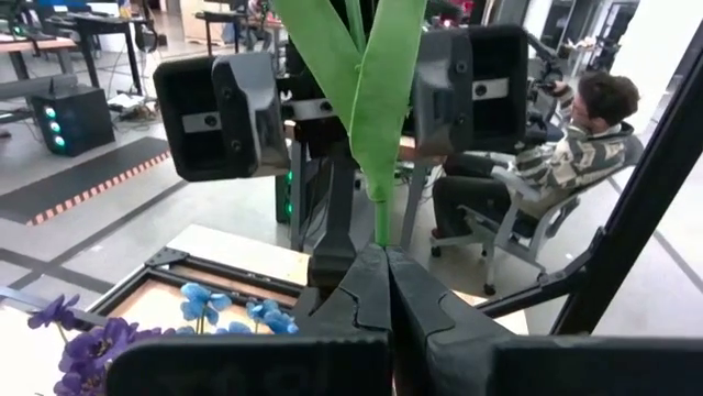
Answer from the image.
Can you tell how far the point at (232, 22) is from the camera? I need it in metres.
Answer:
4.528m.
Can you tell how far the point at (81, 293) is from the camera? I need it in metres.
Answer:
1.739m.
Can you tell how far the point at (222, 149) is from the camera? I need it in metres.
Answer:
0.185m.
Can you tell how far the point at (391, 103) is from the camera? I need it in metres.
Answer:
0.105m.
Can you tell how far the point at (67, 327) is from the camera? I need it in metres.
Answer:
0.275m.
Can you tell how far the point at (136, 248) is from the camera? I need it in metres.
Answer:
2.055m.
